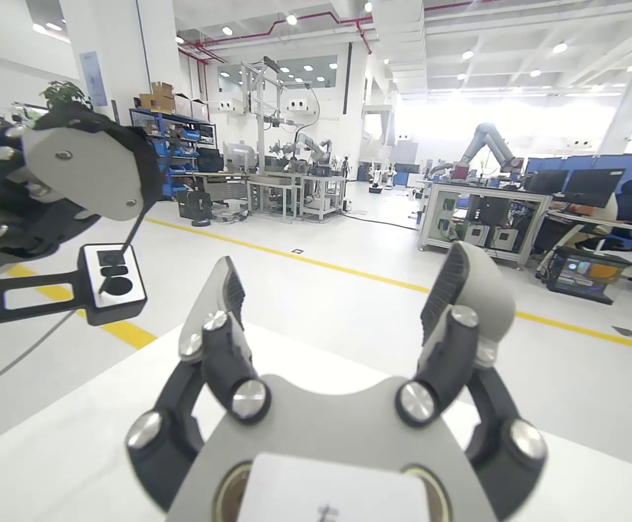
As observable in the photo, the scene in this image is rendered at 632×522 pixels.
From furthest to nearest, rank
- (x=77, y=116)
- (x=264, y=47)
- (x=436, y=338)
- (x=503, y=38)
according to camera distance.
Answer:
(x=264, y=47) → (x=503, y=38) → (x=77, y=116) → (x=436, y=338)

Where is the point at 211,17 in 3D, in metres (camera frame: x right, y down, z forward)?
(-2.773, -5.085, 4.944)

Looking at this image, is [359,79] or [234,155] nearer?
[234,155]

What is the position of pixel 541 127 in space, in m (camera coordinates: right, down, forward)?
(4.897, -2.770, 5.227)

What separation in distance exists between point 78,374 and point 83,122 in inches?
61.64

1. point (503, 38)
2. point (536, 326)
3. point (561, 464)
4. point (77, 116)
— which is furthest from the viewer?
point (503, 38)

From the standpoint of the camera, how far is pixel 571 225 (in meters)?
2.385

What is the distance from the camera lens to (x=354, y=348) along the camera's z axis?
1.371m

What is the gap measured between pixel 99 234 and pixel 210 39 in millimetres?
6349

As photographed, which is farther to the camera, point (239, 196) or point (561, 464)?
point (239, 196)

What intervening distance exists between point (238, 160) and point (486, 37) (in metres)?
6.052

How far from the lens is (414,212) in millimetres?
5526

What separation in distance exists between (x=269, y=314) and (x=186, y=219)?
2831 mm

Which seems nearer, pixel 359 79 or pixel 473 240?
pixel 473 240

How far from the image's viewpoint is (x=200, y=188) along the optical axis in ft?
11.835

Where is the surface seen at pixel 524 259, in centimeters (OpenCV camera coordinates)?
(229.5, 18.9, 266.9)

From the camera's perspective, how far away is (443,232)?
3.037 m

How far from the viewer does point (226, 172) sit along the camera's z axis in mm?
3793

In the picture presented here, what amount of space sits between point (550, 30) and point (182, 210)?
7747 millimetres

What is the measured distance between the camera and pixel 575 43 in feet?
14.637

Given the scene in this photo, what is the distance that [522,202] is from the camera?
274.0cm

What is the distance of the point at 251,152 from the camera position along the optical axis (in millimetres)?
4127

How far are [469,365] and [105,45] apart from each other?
231.43 inches
